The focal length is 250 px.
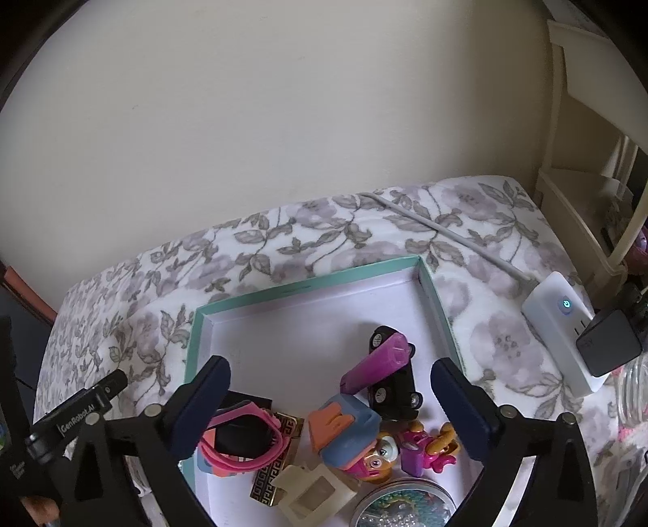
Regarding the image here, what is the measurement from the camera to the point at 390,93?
23.1 centimetres

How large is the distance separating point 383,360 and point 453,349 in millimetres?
65

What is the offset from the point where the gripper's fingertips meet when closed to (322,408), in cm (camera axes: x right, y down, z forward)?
(-0.5, 4.9, 3.0)

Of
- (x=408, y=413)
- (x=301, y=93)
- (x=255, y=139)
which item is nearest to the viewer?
(x=408, y=413)

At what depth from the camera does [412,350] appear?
18.0cm

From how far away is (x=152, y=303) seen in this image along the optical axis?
0.987ft

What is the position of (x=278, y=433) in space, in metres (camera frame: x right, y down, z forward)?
(-0.035, 0.101, 0.147)

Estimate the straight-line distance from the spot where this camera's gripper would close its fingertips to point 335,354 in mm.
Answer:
75

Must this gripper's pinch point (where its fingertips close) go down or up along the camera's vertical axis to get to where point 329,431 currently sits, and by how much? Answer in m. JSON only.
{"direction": "down", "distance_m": 0.039}

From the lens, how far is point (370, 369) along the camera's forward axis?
0.14 metres

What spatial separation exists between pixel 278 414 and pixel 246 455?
42 millimetres

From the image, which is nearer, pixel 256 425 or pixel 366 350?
pixel 256 425

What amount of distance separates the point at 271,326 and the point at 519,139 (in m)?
0.43

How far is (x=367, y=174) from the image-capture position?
0.32 m

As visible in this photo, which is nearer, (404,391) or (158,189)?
(404,391)

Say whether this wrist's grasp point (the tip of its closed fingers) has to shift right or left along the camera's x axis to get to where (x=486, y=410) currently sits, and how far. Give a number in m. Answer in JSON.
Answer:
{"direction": "right", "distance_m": 0.052}

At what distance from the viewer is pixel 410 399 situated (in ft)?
0.47

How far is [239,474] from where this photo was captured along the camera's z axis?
15.6cm

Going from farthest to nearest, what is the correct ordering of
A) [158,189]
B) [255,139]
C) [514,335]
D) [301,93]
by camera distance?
[158,189] > [255,139] > [301,93] > [514,335]

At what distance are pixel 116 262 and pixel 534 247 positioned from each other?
794 mm

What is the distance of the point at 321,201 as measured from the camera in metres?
0.32

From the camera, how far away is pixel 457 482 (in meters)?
0.12

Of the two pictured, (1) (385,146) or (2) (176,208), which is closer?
(1) (385,146)

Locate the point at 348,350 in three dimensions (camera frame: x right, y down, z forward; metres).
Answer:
(0.017, 0.053, 0.201)

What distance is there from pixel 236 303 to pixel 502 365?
0.25 m

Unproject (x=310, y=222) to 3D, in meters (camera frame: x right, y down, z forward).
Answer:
(-0.022, -0.078, 0.305)

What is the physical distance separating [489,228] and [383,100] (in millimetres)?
199
